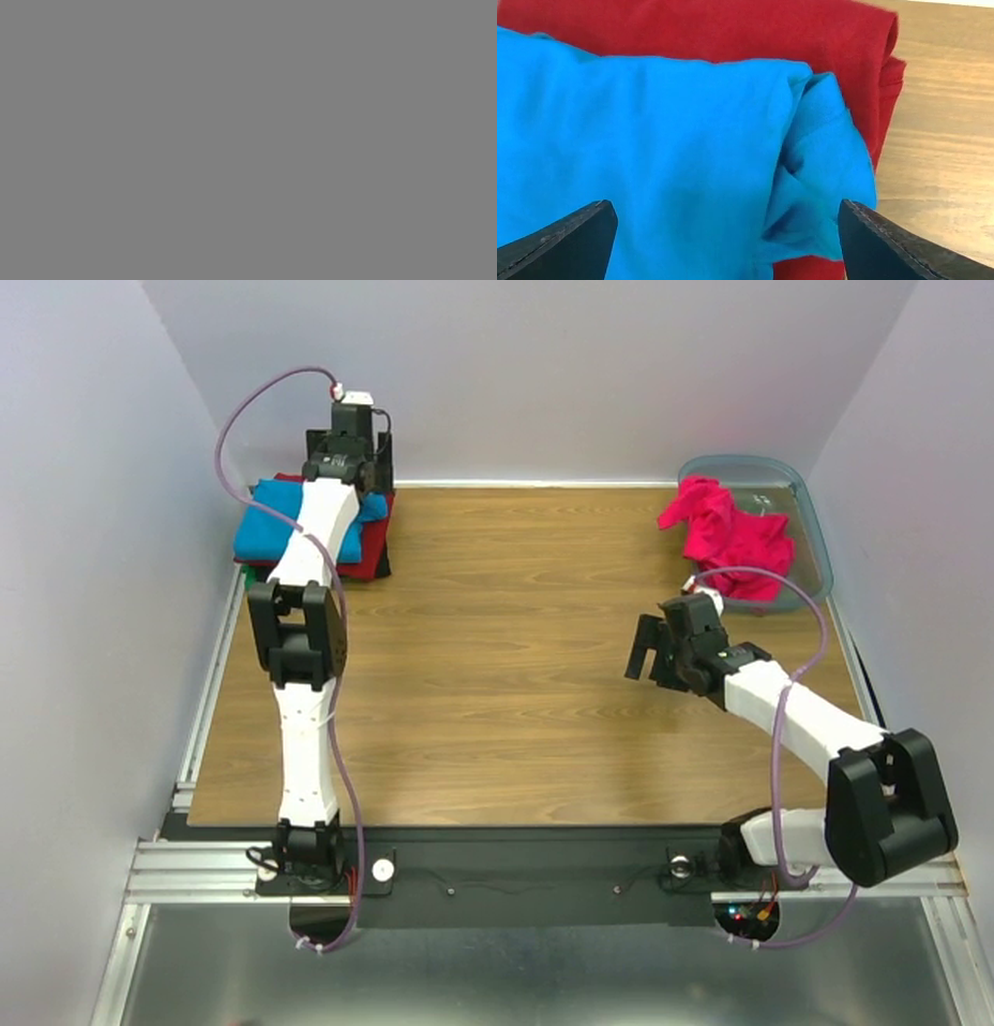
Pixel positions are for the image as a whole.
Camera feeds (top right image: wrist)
The axial distance from the jaws to the blue t-shirt near 591,137 is 61mm.
Relative to the gripper, the blue t-shirt near 591,137 is on the left.
